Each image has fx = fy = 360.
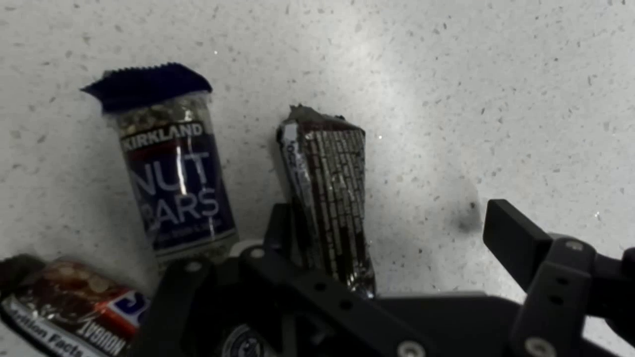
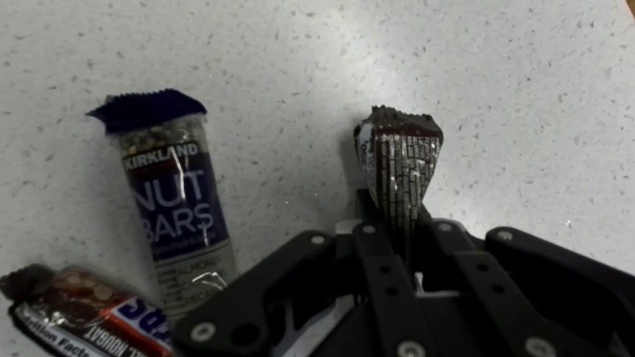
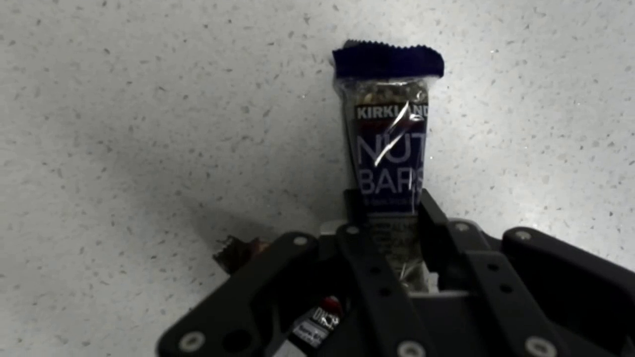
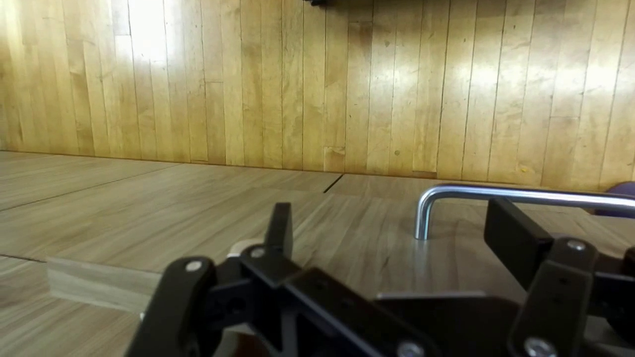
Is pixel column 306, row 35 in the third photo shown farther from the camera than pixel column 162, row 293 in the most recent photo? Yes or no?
yes
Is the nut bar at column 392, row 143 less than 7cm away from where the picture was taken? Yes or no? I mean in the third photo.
no
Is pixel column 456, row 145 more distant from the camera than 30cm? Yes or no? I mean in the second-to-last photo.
no
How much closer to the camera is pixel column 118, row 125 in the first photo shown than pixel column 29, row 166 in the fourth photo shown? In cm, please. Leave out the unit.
77.2
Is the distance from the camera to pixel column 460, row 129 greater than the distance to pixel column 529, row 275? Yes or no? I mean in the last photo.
yes
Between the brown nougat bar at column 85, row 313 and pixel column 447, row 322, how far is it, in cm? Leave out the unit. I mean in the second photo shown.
13.9
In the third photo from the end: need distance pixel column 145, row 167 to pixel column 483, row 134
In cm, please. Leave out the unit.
15.4
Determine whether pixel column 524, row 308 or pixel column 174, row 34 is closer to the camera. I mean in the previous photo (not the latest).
pixel column 524, row 308
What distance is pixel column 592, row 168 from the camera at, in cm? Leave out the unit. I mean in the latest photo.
81.0
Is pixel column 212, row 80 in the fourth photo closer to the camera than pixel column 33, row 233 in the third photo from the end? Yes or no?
no
